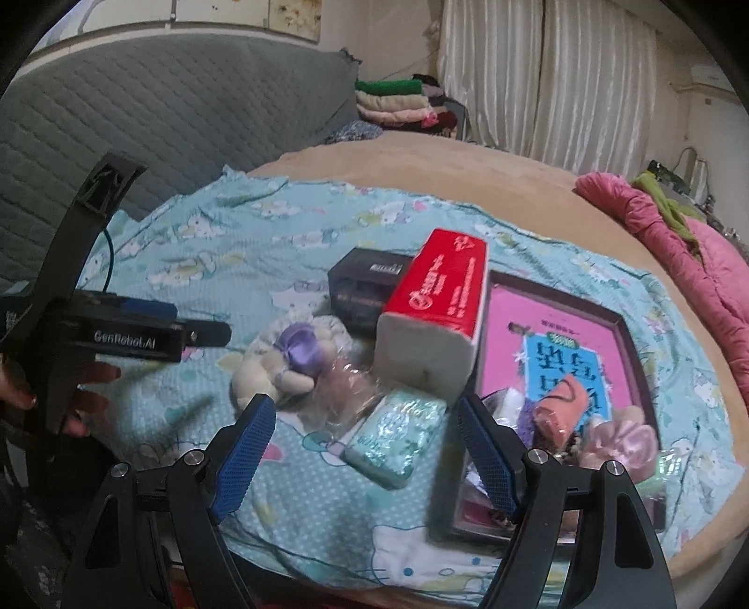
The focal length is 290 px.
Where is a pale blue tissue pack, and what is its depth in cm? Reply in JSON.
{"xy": [386, 447], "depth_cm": 19.8}
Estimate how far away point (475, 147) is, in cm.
132.8
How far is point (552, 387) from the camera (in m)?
0.248
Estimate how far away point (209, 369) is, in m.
0.259
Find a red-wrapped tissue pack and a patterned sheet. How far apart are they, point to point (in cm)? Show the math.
Red-wrapped tissue pack: at (430, 320), depth ≈ 20.0 cm
Patterned sheet: at (245, 250), depth ≈ 42.8 cm
Offset across the image ≈ 26.6 cm
Depth offset = 42.8 - 20.0 = 22.8 cm
Straight-line distance = √(offset across the image² + depth offset²) = √(26.6² + 22.8²) = 35.0 cm
